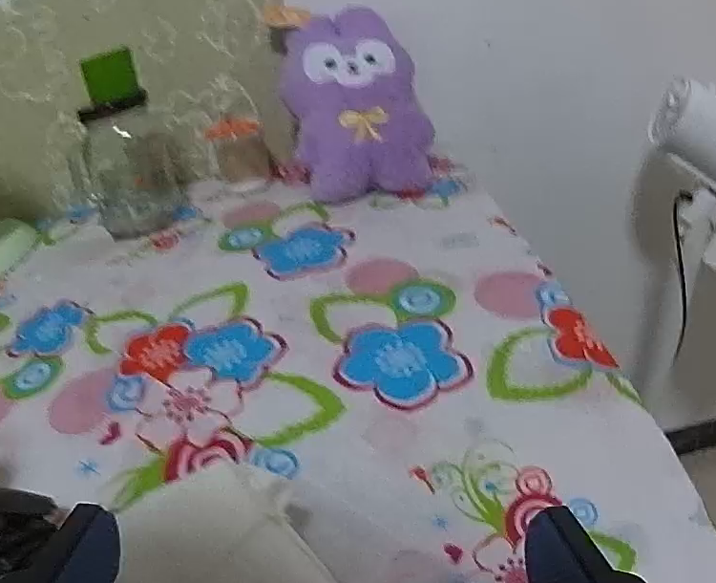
Between the surface at (528, 250) and the surface at (277, 181), the lens is nearest to the surface at (528, 250).
Between the surface at (558, 517) and the surface at (265, 301), the lens is nearest to the surface at (558, 517).
Between the surface at (92, 37) and the surface at (706, 333), the lens is nearest to the surface at (92, 37).
A straight line from the surface at (558, 517) to the surface at (706, 333) would be 102.4 centimetres long.
The estimated depth of the surface at (559, 475) from the camera is 26.0 centimetres.
distance from the surface at (92, 37) to the surface at (559, 475) is roughly 64.1 centimetres
Measured in 3D, the distance from the surface at (265, 301) to the surface at (528, 250) is 20.6 centimetres.
